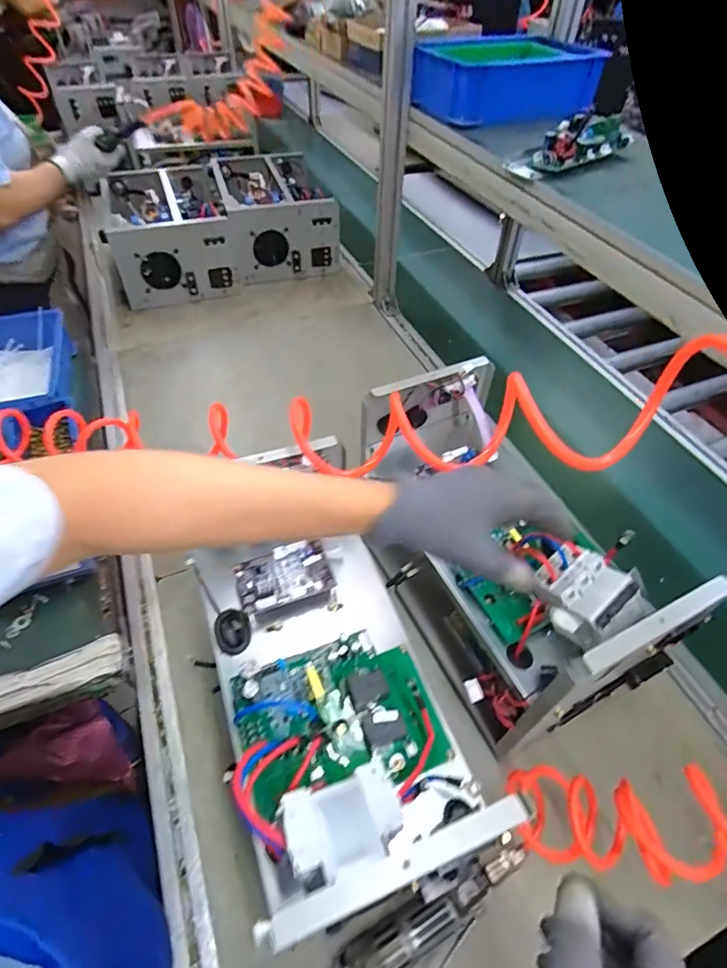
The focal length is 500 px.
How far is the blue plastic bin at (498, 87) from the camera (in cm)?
89.4
